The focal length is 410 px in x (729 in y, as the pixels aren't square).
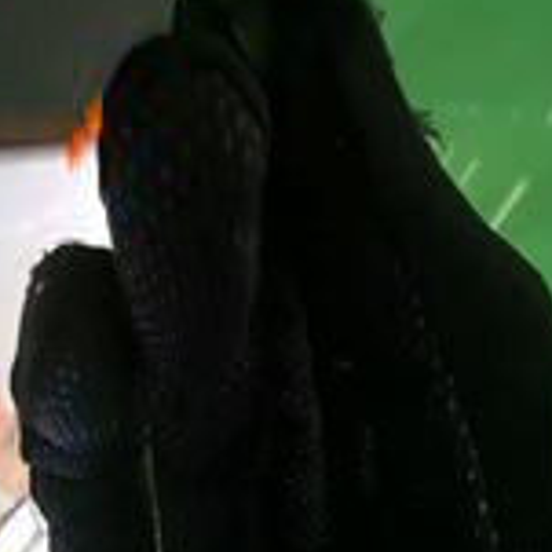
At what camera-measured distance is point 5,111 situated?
15.6cm

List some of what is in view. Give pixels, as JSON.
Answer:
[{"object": "thin stem", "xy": [155, 506]}]

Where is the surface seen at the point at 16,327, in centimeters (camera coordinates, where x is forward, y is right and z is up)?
(24.0, -15.7, -1.7)

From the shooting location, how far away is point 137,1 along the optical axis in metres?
0.194

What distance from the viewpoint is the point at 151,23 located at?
0.214 m

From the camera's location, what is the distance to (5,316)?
0.733 feet

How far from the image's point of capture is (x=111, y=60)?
0.656 ft

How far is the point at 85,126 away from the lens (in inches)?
8.14

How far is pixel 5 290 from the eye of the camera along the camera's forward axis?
21.2 centimetres

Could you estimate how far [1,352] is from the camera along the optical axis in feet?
0.786

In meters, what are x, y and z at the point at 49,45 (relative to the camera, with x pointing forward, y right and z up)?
(0.161, -0.091, 0.052)
